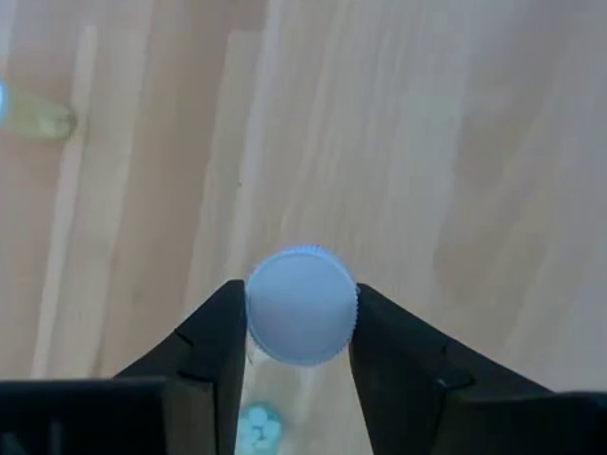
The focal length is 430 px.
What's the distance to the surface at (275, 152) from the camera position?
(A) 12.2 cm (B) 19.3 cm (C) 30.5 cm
(B) 19.3 cm
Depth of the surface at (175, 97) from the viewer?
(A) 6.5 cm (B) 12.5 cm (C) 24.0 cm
(C) 24.0 cm
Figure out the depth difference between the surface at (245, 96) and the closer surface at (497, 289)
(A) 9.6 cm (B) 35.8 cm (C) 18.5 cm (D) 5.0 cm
(D) 5.0 cm
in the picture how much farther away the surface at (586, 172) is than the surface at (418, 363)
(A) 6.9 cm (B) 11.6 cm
(B) 11.6 cm
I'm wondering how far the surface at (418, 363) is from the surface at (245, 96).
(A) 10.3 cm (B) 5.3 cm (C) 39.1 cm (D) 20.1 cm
(D) 20.1 cm
